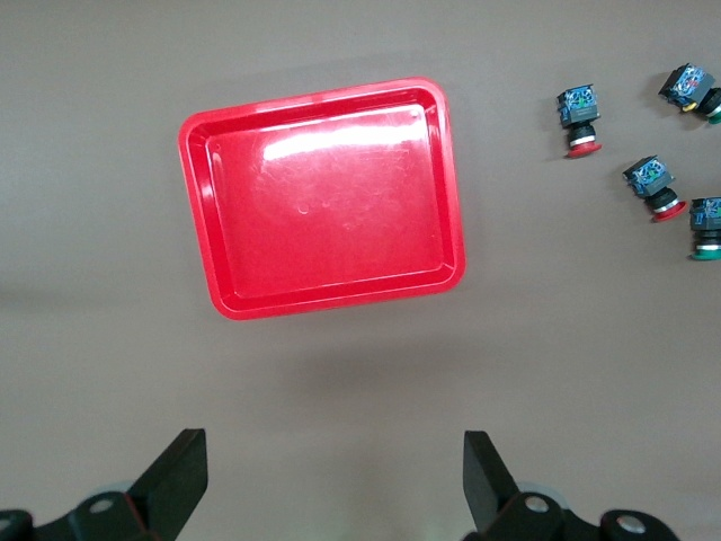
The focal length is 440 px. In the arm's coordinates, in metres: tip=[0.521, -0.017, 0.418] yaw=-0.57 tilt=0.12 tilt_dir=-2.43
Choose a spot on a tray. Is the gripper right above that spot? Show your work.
Tray: pixel (323, 194)
Going straight down, the gripper lands at: (367, 258)
Offset right in the image ≈ -0.055 m
Offset up in the image ≈ 0.084 m
Image right, in the arm's axes = (cos(yaw), sin(yaw)) = (cos(-0.57), sin(-0.57)) = (0.842, -0.540)
Image up, in the arm's axes = (-sin(yaw), cos(yaw)) = (0.540, 0.842)
Move = offset right × image right + offset up × image up = -0.055 × (0.842, -0.540) + 0.084 × (0.540, 0.842) = (-0.001, 0.100) m
New position = tip + move = (0.521, -0.017) + (-0.001, 0.100) = (0.520, 0.083) m
Distance to move = √((-0.001)² + 0.100²) = 0.100 m
Lined up (within 0.02 m)? 0.100 ≥ 0.02, so no
